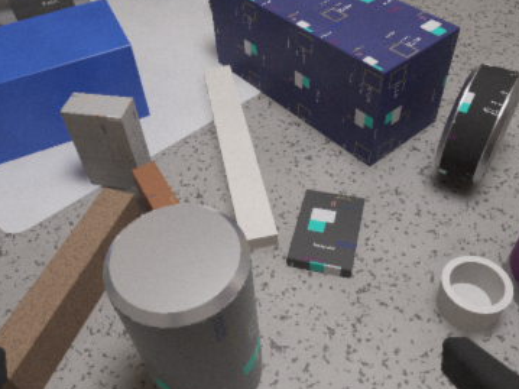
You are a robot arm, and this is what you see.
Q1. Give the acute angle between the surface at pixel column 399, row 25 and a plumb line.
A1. 90 deg.

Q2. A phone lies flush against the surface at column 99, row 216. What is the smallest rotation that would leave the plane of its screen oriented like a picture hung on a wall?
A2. 90 deg.

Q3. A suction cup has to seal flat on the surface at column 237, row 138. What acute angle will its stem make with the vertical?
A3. 0 deg.

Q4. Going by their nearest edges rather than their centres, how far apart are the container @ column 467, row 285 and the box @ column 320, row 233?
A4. 0.056 m.

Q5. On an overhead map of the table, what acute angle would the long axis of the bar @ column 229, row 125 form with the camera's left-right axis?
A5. 79 deg.

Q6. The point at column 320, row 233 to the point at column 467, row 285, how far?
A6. 0.103 m.

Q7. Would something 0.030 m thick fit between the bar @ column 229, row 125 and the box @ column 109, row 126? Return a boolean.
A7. True

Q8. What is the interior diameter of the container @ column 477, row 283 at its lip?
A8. 0.032 m.

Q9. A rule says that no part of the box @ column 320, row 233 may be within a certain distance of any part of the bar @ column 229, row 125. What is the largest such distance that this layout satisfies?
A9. 0.010 m.

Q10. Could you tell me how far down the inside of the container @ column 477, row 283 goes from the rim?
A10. 0.023 m.

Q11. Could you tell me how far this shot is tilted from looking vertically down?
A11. 42 deg.

